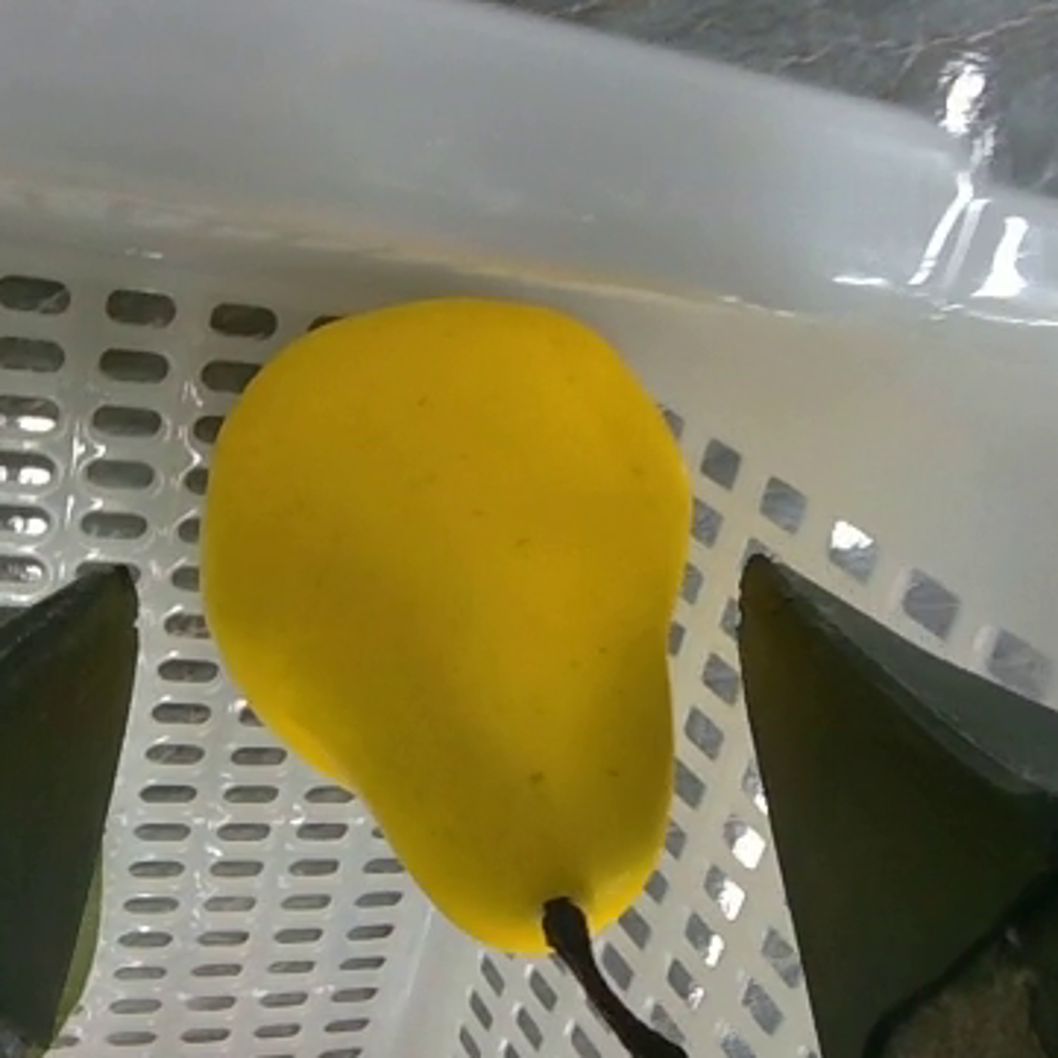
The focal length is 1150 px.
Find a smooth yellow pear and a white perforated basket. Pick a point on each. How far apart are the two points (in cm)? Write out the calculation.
Smooth yellow pear: pixel (426, 581), depth ≈ 13.8 cm
White perforated basket: pixel (376, 98), depth ≈ 7.6 cm
Gap across the image ≈ 3.9 cm
Depth gap = 13.8 − 7.6 = 6.2 cm
Total distance = √(gap across the image² + depth gap²) = √(3.9² + 6.2²) = 7.3 cm
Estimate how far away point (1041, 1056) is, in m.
0.074
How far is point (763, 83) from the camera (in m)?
0.082
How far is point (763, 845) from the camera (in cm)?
17.2
